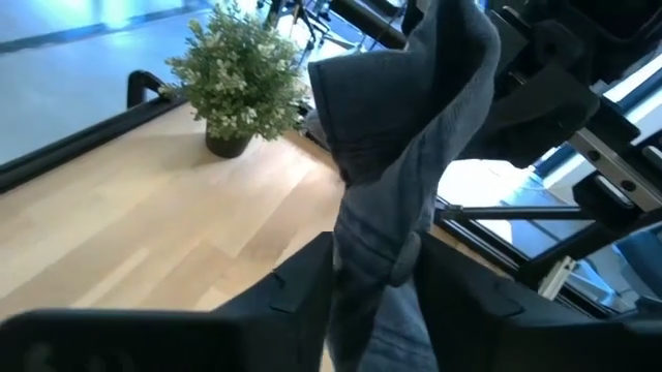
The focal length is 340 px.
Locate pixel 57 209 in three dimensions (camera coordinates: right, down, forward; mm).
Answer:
(-316, 23, 378)

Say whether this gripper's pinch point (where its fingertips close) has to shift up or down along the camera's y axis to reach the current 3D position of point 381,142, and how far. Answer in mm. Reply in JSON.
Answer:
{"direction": "up", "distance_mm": 35}

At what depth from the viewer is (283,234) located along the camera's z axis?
50.2 cm

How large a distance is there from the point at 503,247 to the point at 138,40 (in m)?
2.403

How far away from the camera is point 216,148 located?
1.742ft

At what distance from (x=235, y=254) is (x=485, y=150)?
358 mm

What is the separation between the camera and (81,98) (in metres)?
1.624

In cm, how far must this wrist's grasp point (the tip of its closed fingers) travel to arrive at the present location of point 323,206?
47.0

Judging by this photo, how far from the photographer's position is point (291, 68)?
0.432m

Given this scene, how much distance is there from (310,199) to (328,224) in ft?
0.178

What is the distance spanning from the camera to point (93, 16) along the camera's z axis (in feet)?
6.807

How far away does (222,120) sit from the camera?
1.358ft

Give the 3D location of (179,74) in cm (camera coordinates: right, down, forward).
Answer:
(-19.8, -14.7, 42.6)

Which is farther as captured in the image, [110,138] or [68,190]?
[110,138]

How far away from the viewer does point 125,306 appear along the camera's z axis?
13.67 inches

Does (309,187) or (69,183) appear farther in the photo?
(309,187)

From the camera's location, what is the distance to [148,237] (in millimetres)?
405

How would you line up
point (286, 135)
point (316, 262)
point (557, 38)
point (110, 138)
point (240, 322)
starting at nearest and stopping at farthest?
point (240, 322)
point (316, 262)
point (557, 38)
point (110, 138)
point (286, 135)

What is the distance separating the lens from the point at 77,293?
335 mm

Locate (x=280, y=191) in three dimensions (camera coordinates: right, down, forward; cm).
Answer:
(-8.8, 0.4, 55.6)

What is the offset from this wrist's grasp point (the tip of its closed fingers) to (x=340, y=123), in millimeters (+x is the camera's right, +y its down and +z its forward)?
(-8, -41, 3)

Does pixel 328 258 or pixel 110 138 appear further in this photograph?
pixel 110 138

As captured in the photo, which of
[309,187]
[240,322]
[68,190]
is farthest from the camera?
[309,187]

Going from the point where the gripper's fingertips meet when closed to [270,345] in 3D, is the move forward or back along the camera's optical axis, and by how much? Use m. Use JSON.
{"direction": "back", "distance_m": 0.063}

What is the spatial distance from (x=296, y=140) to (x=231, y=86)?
0.272 m

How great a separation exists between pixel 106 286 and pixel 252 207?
211 millimetres

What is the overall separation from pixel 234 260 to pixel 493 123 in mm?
366
